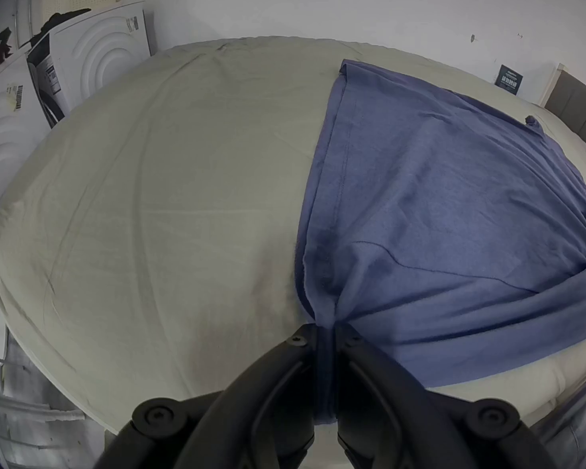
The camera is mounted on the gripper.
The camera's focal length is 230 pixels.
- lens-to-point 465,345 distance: 0.109 metres.
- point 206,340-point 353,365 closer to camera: Point 353,365.
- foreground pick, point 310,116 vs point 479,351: Point 479,351.
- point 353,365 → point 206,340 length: 0.089 metres.
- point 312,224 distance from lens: 0.158 metres.
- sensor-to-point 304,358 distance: 0.080 metres.
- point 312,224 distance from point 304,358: 0.096 metres.
